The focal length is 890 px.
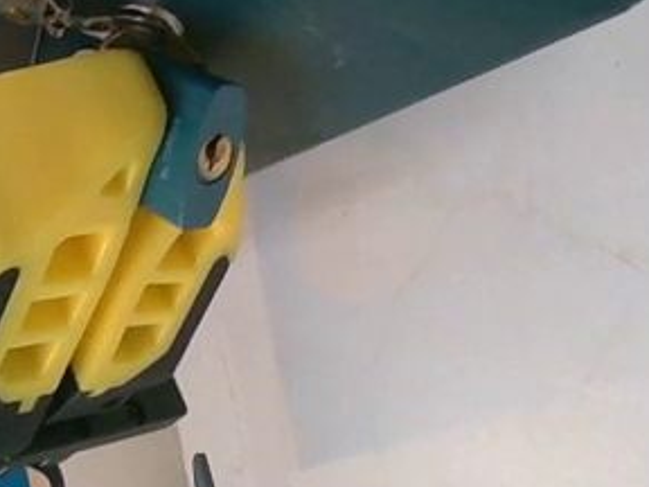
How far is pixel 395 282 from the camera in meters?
0.309

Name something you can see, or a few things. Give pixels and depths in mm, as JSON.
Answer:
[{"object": "padlock", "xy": [199, 127], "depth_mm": 138}]

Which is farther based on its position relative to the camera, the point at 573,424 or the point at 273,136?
the point at 573,424

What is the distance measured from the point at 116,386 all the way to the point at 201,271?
0.032 meters

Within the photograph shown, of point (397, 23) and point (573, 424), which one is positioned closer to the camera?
point (397, 23)

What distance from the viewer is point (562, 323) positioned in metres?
0.227

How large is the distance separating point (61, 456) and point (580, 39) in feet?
0.486

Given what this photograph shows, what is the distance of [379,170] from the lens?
30.6 centimetres

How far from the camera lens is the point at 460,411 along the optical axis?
282 mm

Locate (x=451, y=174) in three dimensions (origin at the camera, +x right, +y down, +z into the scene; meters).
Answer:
(0.037, -0.020, 0.264)

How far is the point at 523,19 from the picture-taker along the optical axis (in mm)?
110

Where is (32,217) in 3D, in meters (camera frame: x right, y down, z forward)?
(-0.045, -0.004, 0.133)

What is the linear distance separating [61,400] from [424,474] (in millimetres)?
176

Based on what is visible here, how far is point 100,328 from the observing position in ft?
0.528

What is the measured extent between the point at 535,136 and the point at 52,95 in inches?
5.06

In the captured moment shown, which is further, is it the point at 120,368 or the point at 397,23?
the point at 120,368

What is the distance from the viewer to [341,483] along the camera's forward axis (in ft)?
1.294

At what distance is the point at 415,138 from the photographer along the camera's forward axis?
11.05 inches
